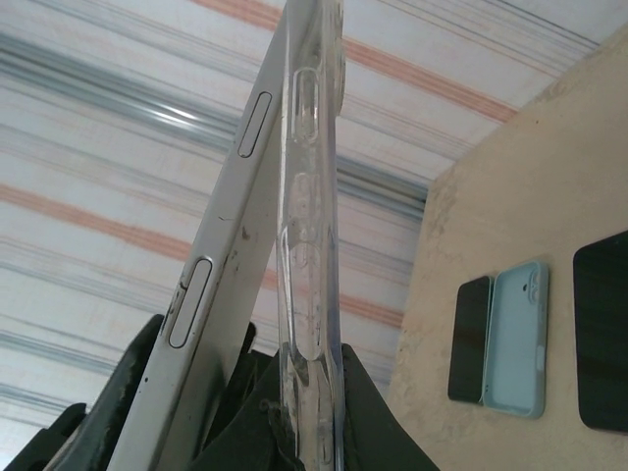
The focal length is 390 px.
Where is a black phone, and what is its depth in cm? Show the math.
Pixel: (474, 340)
Opposite edges: (463, 402), (475, 279)
Size in pixels = √((475 - 463)² + (402 - 279)²) = 124 px
Physical size ≈ 14.5 cm
Depth = focal length × physical size / size in pixels = 390 × 14.5 / 124 = 45.6 cm
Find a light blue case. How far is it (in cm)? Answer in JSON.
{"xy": [518, 340], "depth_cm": 38.3}
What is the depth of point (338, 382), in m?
0.08
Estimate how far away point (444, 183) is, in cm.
70.6
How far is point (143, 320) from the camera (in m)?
0.67
